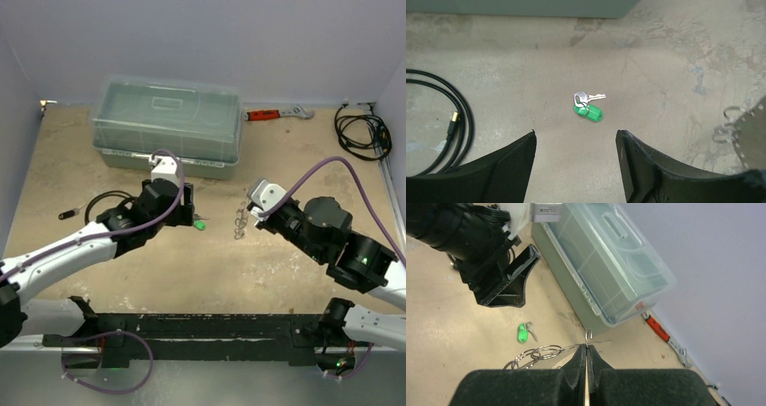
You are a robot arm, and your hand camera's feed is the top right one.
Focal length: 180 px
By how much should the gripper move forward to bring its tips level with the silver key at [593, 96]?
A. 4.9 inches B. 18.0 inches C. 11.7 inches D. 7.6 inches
A. 4.9 inches
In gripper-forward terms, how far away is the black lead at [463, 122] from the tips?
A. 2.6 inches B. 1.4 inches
A. 2.6 inches
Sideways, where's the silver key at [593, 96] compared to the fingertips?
right 0.6 inches
